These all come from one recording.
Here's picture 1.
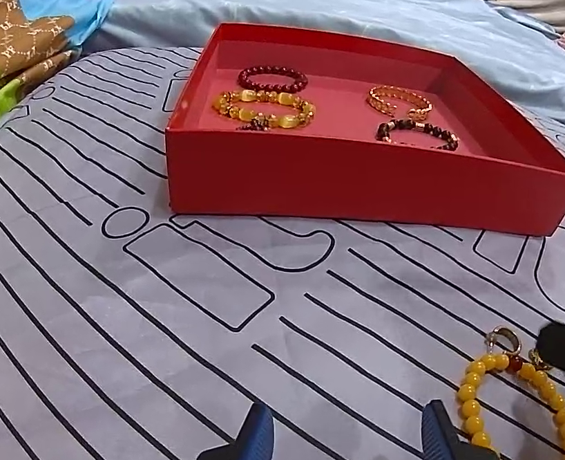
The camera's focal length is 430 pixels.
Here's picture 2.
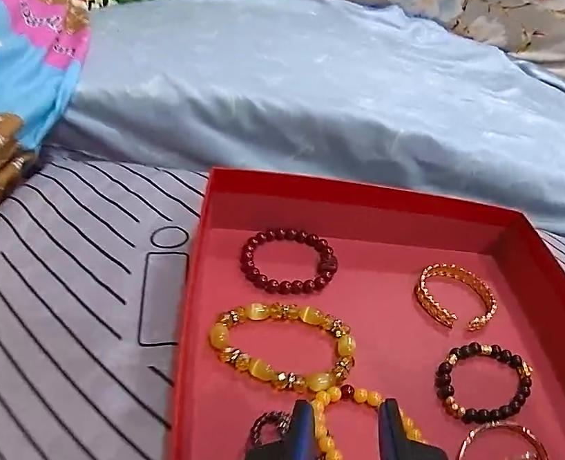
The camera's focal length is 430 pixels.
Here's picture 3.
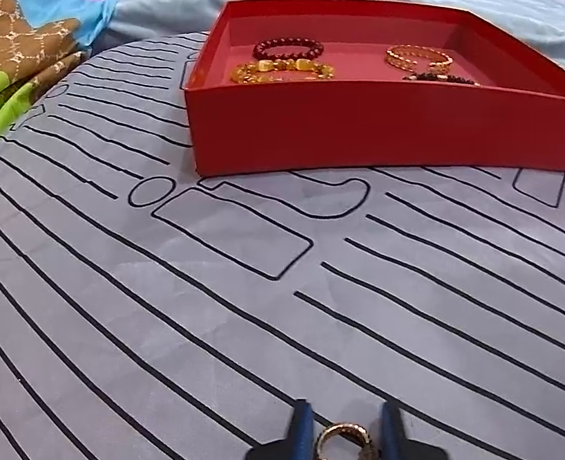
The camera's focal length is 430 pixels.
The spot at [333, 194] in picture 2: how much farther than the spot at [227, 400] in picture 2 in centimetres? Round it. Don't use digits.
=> Nine centimetres.
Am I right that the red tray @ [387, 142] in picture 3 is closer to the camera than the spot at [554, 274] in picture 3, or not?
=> No.
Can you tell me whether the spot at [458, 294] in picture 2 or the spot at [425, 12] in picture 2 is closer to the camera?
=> The spot at [458, 294] in picture 2.
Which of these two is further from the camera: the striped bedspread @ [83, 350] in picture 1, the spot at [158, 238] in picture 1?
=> The spot at [158, 238] in picture 1.
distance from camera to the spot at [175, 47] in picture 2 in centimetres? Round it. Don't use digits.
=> Fifty-two centimetres.
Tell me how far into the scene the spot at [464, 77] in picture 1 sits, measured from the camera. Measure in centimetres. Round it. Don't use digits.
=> Thirty-seven centimetres.
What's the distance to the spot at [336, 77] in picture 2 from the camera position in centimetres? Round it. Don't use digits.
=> Fifty-two centimetres.
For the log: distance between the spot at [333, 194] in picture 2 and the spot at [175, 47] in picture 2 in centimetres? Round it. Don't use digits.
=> Thirty-seven centimetres.
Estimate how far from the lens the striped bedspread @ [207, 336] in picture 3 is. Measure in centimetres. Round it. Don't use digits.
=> Fifteen centimetres.
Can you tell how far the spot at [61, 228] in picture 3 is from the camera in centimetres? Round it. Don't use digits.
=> Twenty centimetres.
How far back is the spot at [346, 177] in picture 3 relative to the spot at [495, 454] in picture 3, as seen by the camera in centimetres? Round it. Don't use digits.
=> Eleven centimetres.
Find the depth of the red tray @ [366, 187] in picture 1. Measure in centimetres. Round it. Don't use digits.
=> Twenty-two centimetres.
